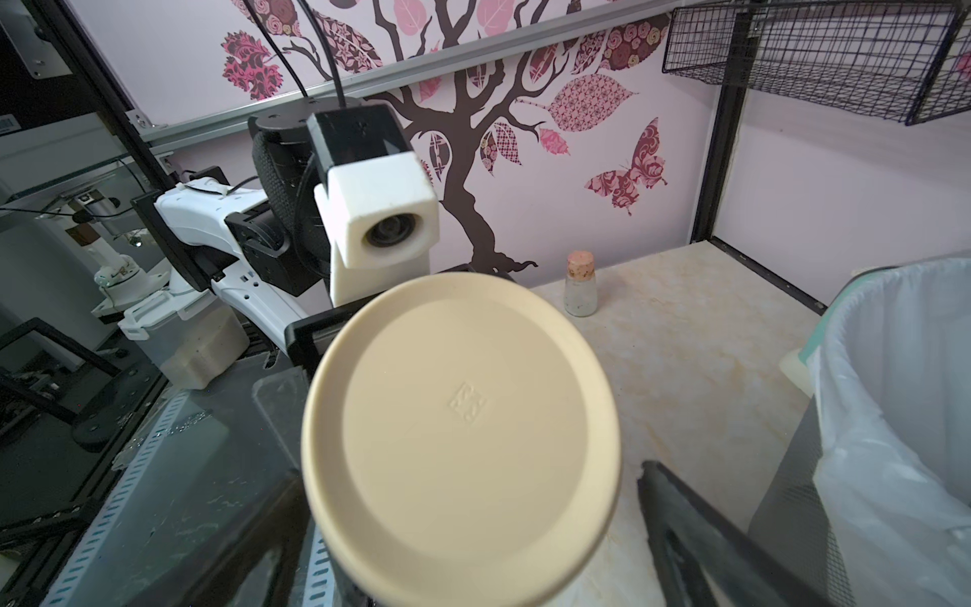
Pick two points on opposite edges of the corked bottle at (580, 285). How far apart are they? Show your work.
Actual size ~ 12.1 cm
Edges: (580, 251), (580, 316)
Apparent size = 316 - 251 = 65 px
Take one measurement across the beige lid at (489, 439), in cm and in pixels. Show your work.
Actual size ~ 7.9 cm
Edges: (302, 439), (619, 439)
Apparent size = 619 - 302 = 317 px
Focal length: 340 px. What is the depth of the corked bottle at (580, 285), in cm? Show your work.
Distance from the camera = focal length * actual size / apparent size = 340 * 12.1 / 65 = 63.3 cm
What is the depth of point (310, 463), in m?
0.080
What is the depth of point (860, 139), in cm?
49.1
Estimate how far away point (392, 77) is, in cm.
53.8
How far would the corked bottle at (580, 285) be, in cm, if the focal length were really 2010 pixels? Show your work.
Distance from the camera = focal length * actual size / apparent size = 2010 * 12.1 / 65 = 374.2 cm
